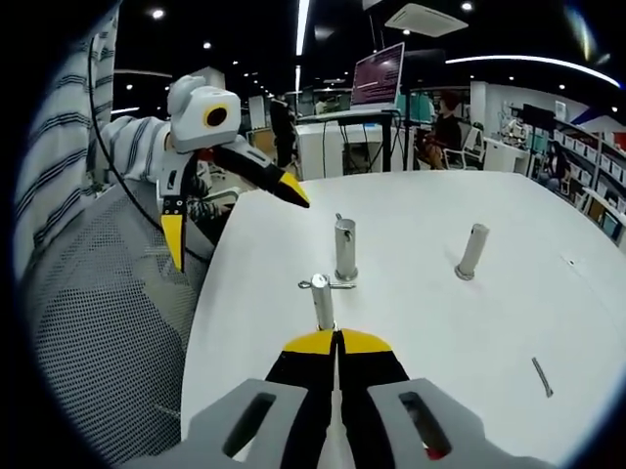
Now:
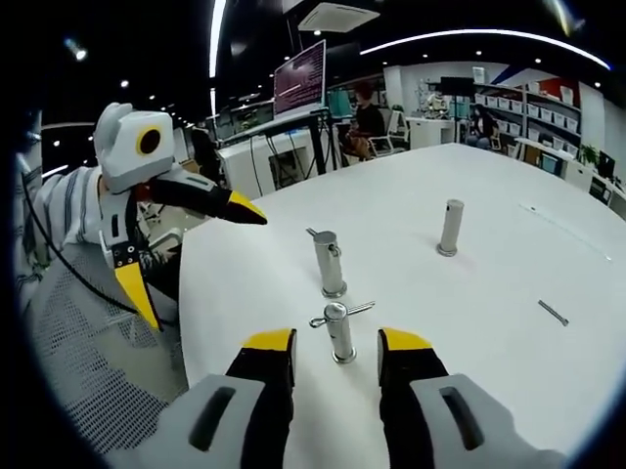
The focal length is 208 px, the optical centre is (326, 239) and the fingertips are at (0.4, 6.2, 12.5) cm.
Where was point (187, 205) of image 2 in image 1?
[243, 174]
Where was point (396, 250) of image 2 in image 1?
[416, 258]
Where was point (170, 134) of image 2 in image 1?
[237, 112]
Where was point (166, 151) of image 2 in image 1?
[231, 126]
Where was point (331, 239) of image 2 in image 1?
[349, 226]
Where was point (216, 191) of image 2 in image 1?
[271, 168]
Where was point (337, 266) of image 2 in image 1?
[352, 252]
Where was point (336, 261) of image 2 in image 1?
[351, 247]
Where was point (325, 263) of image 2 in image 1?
[341, 246]
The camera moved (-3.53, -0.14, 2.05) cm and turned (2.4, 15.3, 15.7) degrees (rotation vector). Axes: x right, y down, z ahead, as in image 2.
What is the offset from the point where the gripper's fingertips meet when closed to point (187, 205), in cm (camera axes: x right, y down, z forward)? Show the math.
Match in image 1: (243, 174)
Lens distortion: too large to triangulate
Depth by eye ≈ 17.9 cm
Right of the camera ≈ -14.6 cm
Down from the camera ≈ -3.5 cm
From the fingertips = (right, down, depth) - fingertips = (-14.6, -3.5, 17.9) - (0.4, 6.2, 12.5) = (-15.0, -9.7, 5.4) cm
If I closed now, would that point be between the fingertips? no
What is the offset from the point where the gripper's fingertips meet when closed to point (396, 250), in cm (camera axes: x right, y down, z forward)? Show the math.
Match in image 1: (416, 258)
Lens distortion: too large to triangulate
Depth by eye ≈ 24.0 cm
Right of the camera ≈ 8.4 cm
Down from the camera ≈ 1.4 cm
From the fingertips = (right, down, depth) - fingertips = (8.4, 1.4, 24.0) - (0.4, 6.2, 12.5) = (8.0, -4.8, 11.5) cm
If I closed now, would that point be between the fingertips? no
